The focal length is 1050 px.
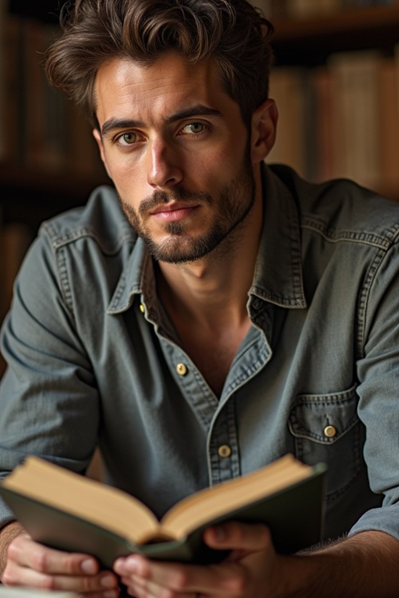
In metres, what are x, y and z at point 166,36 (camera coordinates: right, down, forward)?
(-0.04, -0.34, 1.38)

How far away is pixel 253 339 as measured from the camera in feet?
4.70

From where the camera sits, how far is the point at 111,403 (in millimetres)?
1475

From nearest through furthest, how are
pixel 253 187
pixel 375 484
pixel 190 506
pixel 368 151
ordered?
1. pixel 190 506
2. pixel 375 484
3. pixel 253 187
4. pixel 368 151

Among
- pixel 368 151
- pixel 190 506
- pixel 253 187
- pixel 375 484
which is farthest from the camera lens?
pixel 368 151

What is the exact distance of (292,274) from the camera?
1.46 m

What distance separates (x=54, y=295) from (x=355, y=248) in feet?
1.40

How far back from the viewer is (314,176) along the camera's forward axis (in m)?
2.50

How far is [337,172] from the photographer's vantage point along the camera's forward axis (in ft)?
8.12

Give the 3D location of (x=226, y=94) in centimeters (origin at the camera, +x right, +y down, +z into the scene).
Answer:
(4, -28, 143)

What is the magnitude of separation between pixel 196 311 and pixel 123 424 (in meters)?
0.20

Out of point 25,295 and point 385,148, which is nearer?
point 25,295

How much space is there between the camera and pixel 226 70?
142 cm

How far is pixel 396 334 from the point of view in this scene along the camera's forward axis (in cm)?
133

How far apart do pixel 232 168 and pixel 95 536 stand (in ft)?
2.30

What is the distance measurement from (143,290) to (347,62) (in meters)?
1.23

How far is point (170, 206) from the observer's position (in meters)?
1.37

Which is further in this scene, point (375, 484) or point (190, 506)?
point (375, 484)

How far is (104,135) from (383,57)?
4.61 feet

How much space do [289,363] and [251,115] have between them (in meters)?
0.37

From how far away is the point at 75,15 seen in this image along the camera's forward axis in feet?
4.91

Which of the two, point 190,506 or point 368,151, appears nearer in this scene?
point 190,506

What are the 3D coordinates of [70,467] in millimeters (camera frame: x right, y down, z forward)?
(-171, 223, 1392)
